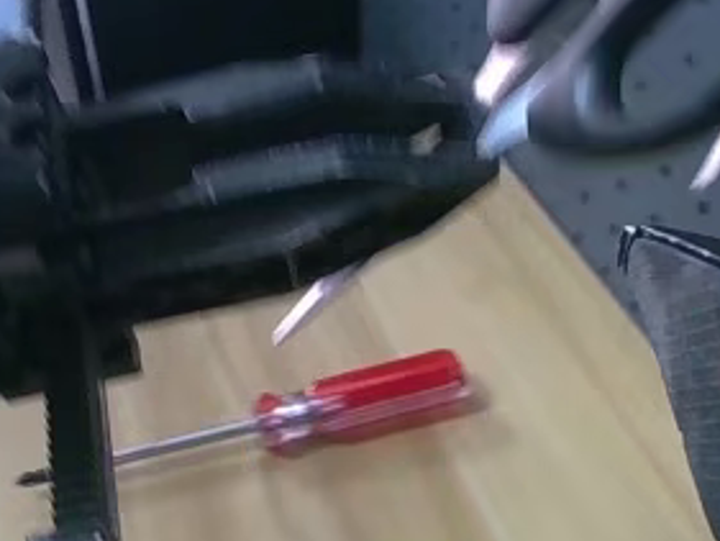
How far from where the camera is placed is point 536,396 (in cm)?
43.6

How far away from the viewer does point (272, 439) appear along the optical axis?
416 millimetres

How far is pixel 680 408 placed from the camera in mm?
104

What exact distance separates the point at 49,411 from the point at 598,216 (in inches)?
15.50

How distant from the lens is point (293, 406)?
422 mm

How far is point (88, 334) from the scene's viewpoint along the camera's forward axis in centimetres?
17.9

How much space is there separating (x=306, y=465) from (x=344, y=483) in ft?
0.057

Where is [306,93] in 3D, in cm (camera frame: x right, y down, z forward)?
(-1.0, -3.3, 19.0)

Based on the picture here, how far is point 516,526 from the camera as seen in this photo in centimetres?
38.9

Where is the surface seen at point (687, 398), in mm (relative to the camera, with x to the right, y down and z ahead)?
(30, 12, 102)

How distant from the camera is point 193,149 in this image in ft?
0.616

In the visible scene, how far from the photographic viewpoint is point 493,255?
1.649 ft

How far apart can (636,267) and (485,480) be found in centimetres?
30.3

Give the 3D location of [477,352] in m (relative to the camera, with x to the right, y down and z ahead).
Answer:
(0.049, 0.034, 0.454)

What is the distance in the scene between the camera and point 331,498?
1.309 ft
